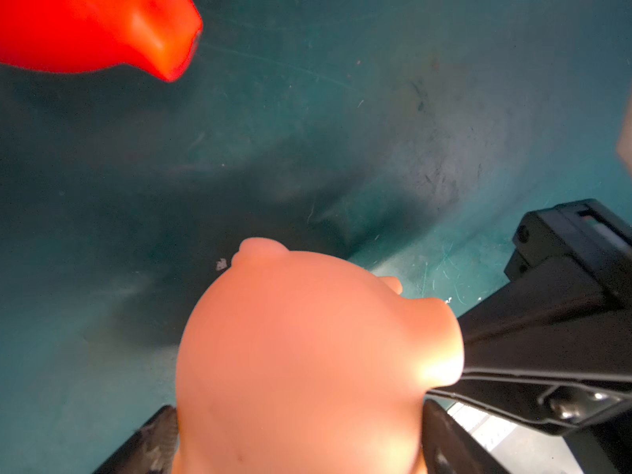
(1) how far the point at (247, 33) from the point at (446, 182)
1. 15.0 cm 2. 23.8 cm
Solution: 1. 15.0 cm
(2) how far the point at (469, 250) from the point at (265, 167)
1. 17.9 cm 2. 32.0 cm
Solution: 1. 17.9 cm
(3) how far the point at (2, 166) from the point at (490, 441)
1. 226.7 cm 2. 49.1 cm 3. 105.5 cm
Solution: 2. 49.1 cm
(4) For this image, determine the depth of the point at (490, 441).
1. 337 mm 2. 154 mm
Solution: 1. 337 mm
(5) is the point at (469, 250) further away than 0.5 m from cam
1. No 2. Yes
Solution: 1. No
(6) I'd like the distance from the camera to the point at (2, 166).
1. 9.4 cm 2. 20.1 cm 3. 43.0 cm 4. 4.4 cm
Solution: 1. 9.4 cm
